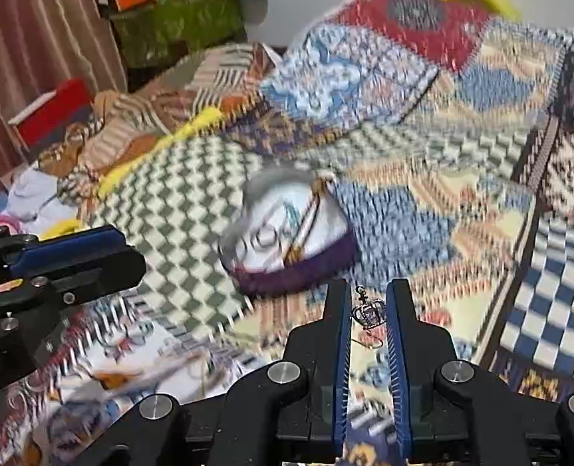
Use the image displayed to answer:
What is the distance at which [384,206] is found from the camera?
32.3 centimetres

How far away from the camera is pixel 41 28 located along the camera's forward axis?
4.722 ft

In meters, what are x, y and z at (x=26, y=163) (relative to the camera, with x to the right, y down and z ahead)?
(-0.928, -0.209, 1.219)

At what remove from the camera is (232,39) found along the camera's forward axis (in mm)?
1724

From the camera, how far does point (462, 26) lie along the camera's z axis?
23.04 inches

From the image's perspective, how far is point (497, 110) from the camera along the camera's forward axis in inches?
18.95

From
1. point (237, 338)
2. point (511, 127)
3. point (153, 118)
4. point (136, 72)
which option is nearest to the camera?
point (237, 338)

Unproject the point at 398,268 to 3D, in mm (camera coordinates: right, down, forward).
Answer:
(76, 25, 275)

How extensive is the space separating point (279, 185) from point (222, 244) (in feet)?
0.239

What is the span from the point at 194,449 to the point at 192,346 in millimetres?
217

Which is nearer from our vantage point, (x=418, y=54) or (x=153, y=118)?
(x=418, y=54)

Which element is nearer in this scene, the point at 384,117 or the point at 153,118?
the point at 384,117

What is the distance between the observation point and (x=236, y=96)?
987 millimetres

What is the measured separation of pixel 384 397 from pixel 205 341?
0.437ft

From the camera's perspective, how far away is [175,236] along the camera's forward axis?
1.191 ft

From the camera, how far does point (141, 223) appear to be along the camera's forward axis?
1.206 feet

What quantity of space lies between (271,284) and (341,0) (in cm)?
147.8

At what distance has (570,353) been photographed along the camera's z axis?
20.1 centimetres

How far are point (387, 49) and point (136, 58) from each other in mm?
1464

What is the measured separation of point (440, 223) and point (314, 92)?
318mm

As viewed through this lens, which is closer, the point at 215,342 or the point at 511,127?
the point at 215,342

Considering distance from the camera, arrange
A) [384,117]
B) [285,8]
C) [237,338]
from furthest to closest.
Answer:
1. [285,8]
2. [384,117]
3. [237,338]

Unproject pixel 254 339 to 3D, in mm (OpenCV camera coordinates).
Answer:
(-22, 68, 256)
